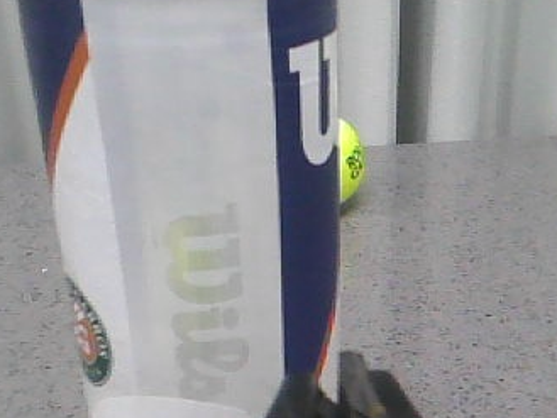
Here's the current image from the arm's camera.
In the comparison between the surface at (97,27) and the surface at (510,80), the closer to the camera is the surface at (97,27).
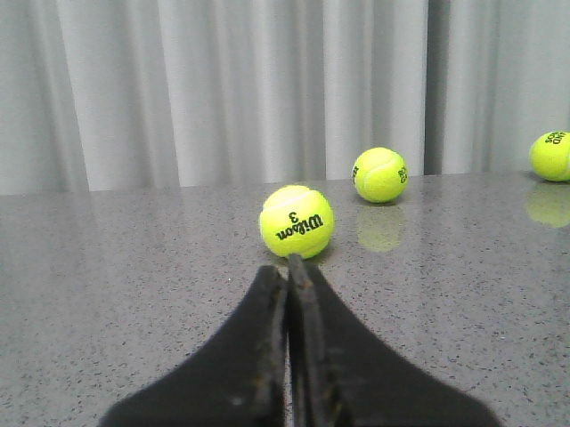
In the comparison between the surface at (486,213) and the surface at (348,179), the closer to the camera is the surface at (486,213).
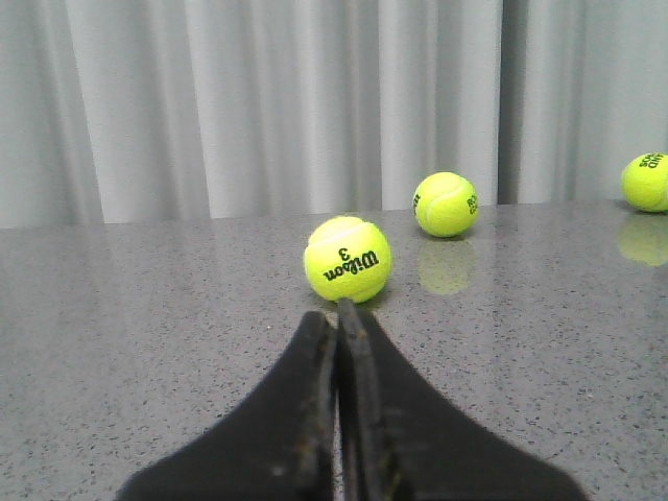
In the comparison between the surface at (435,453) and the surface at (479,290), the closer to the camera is the surface at (435,453).
